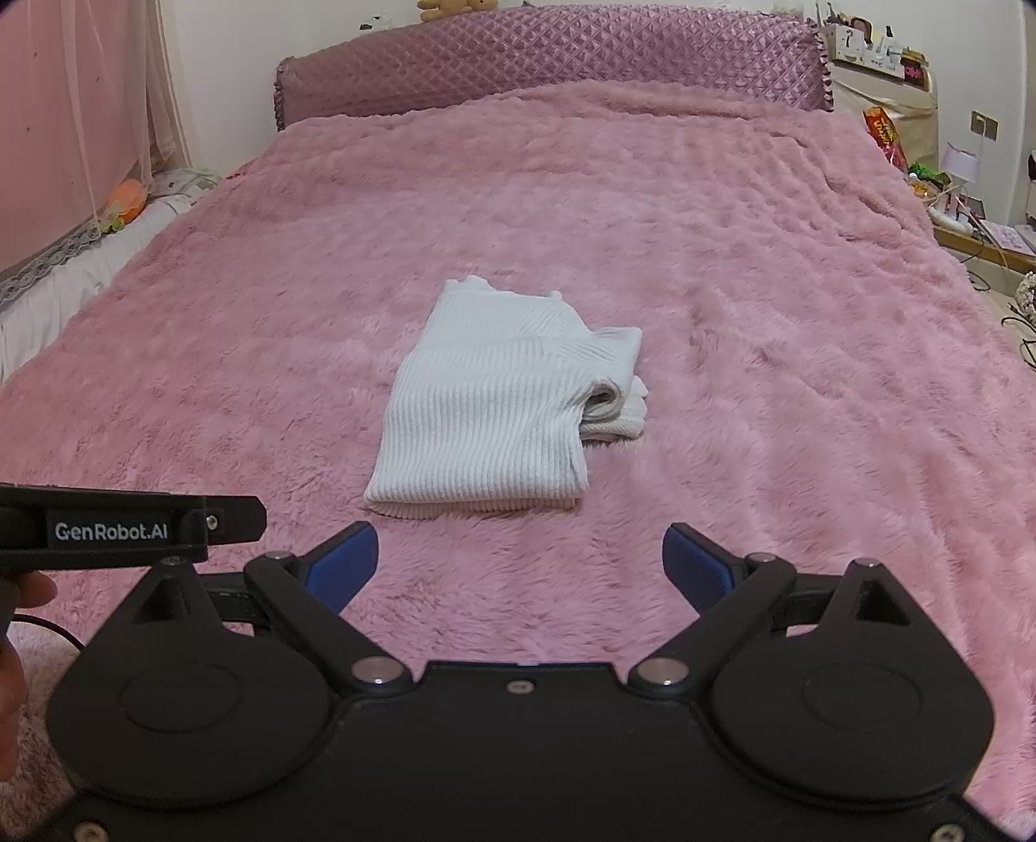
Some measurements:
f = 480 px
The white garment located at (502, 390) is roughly 18.3 centimetres across.
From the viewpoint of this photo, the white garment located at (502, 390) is 35.6 centimetres away.
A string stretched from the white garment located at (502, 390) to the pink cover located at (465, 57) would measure 150.0 centimetres.
